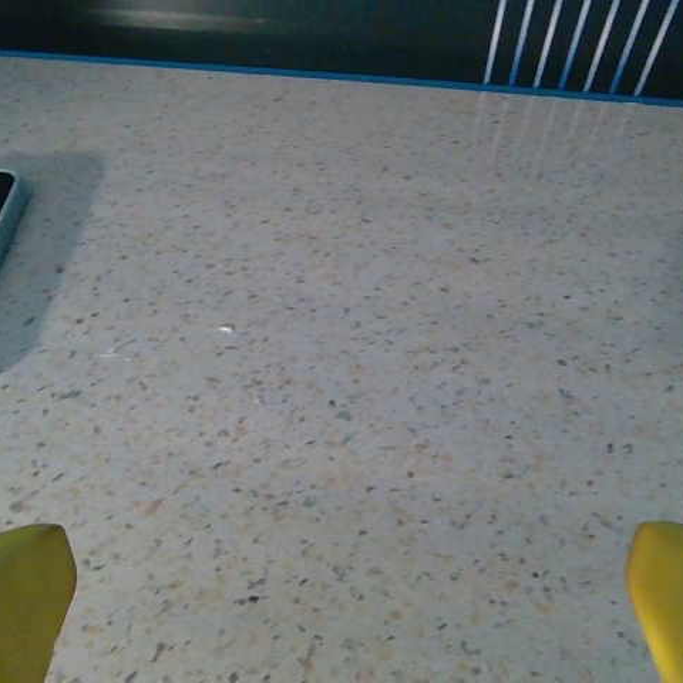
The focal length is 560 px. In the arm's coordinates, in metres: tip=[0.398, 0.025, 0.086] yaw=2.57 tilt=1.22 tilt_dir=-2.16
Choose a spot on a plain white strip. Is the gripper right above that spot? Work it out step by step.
Plain white strip: pixel (649, 63)
Going straight down, the gripper lands at: (336, 670)
Offset right in the image ≈ 0.219 m
Offset up in the image ≈ 0.379 m
Image right, in the arm's axes = (cos(yaw), sin(yaw)) = (cos(2.57), sin(2.57)) = (-0.841, 0.541)
Image up, in the arm's axes = (-sin(yaw), cos(yaw)) = (-0.541, -0.841)
Move = offset right × image right + offset up × image up = 0.219 × (-0.841, 0.541) + 0.379 × (-0.541, -0.841) = (-0.389, -0.200) m
Target = tip + move = (0.398, 0.025) + (-0.389, -0.200) = (0.009, -0.175) m
Distance to move = √((-0.389)² + (-0.200)²) = 0.437 m
Lined up (within 0.02 m)? 0.437 ≥ 0.02, so no
